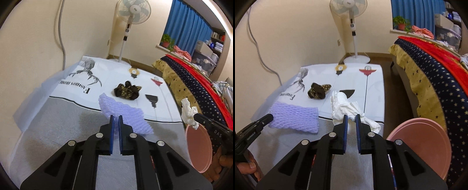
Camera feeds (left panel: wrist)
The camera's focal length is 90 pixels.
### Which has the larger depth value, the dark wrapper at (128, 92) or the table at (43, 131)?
The dark wrapper, it's more distant.

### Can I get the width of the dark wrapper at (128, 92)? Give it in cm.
Around 7.6 centimetres across.

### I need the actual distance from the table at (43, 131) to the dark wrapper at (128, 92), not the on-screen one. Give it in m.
Around 0.271 metres.

